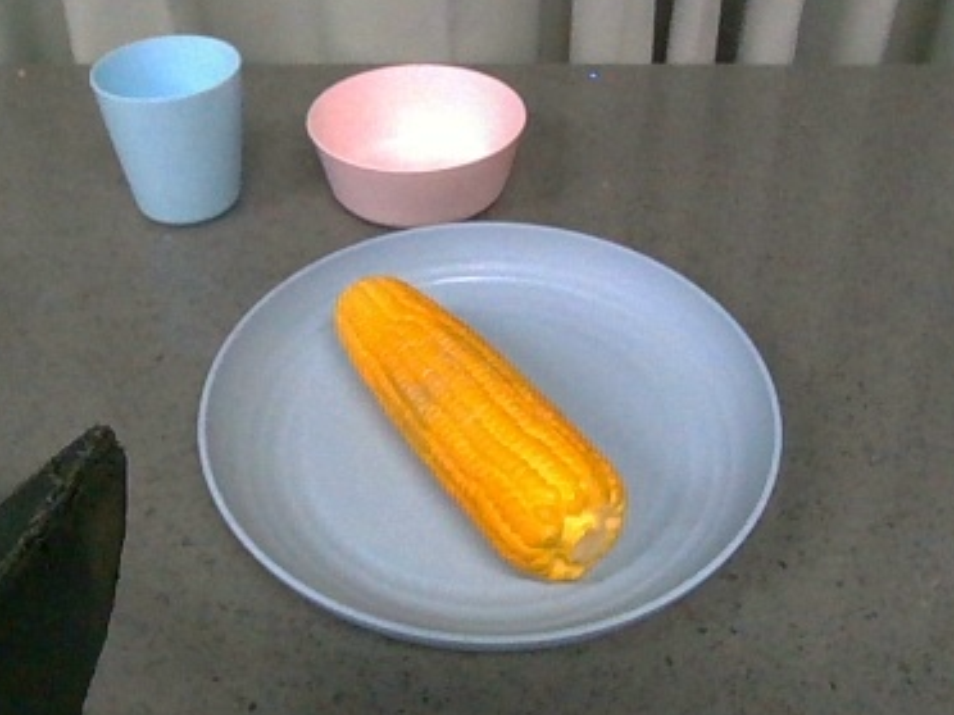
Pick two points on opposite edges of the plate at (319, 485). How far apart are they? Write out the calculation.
Physical span ≈ 22.2 cm
Opposite edges: (198, 436), (780, 436)
Span in pixels = 780 - 198 = 582 px
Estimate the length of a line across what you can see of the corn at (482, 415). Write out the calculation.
Physical span ≈ 4.8 cm
Opposite edges: (429, 468), (522, 376)
Span in pixels = √((522 - 429)² + (468 - 376)²) = 131 px
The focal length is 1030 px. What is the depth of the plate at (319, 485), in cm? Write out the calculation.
Depth = focal length · physical span / span in pixels = 1030 · 22.2 / 582 = 39.3 cm
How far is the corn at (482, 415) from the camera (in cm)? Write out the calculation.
Depth = focal length · physical span / span in pixels = 1030 · 4.8 / 131 = 37.7 cm
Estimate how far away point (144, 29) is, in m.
0.719
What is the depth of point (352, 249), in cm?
48.6
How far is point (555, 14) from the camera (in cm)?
73.9
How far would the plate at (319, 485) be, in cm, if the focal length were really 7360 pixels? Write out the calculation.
Depth = focal length · physical span / span in pixels = 7360 · 22.2 / 582 = 280.7 cm
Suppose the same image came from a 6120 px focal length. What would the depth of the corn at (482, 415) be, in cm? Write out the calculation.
Depth = focal length · physical span / span in pixels = 6120 · 4.8 / 131 = 224.2 cm
